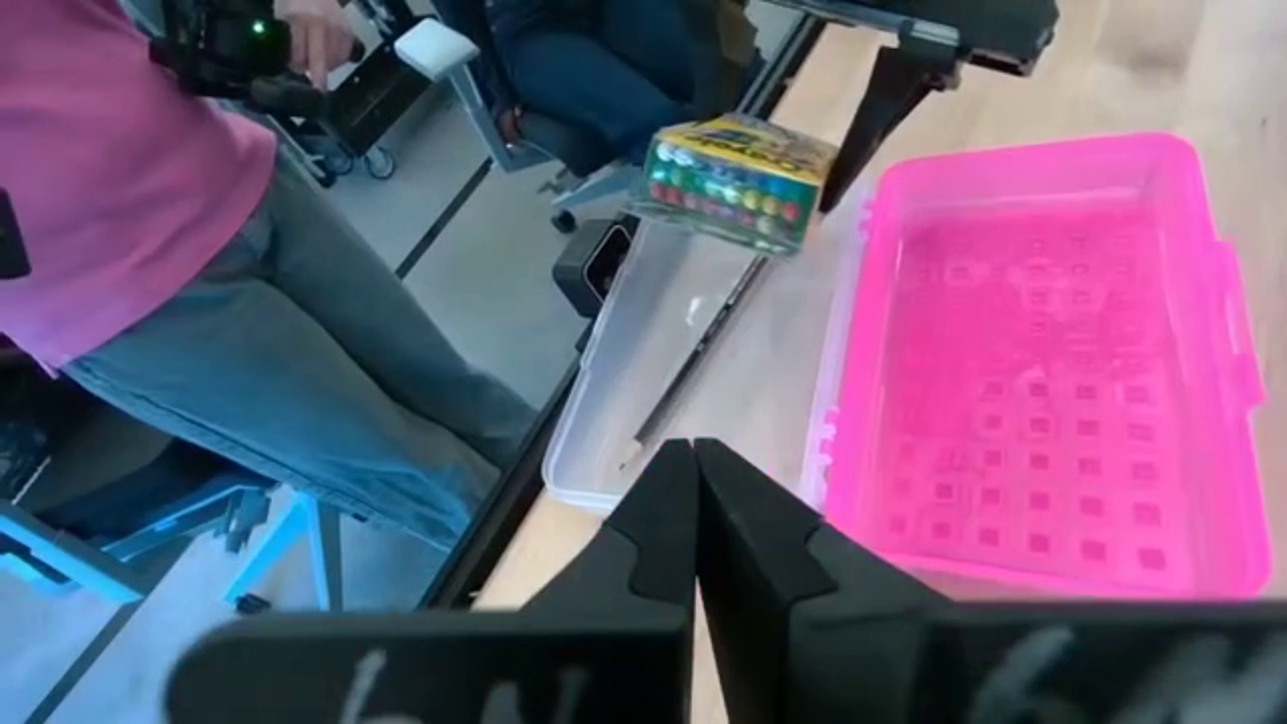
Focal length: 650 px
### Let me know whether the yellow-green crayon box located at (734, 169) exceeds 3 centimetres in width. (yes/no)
Yes

